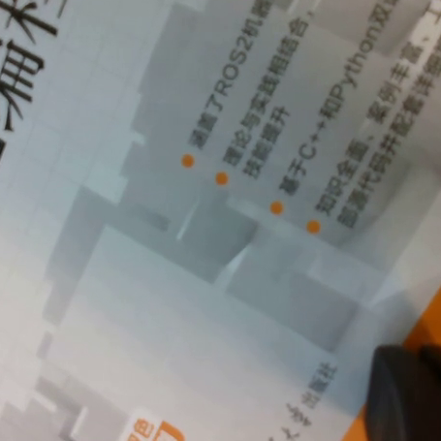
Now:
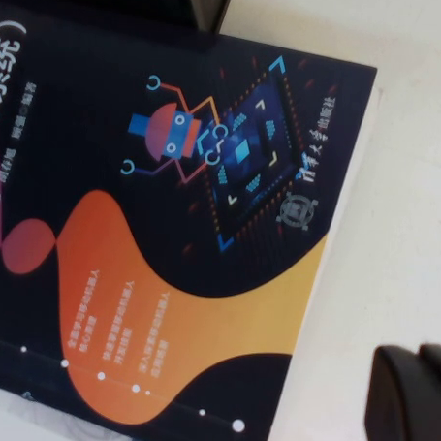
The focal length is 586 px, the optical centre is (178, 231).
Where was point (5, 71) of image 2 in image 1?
out of view
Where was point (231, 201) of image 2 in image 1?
out of view
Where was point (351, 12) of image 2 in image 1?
out of view
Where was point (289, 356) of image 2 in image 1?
out of view
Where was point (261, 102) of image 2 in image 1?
out of view
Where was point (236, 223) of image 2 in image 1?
out of view
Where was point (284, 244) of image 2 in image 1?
out of view
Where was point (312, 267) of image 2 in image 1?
out of view
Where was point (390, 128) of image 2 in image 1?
out of view
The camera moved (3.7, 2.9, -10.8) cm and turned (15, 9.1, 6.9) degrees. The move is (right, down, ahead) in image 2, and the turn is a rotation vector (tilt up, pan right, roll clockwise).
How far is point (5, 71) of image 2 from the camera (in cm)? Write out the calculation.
Match in image 1: out of view, so can't triangulate
Depth ≈ 27.1 cm
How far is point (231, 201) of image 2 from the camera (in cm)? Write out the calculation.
Match in image 1: out of view, so can't triangulate
Depth ≈ 24.5 cm
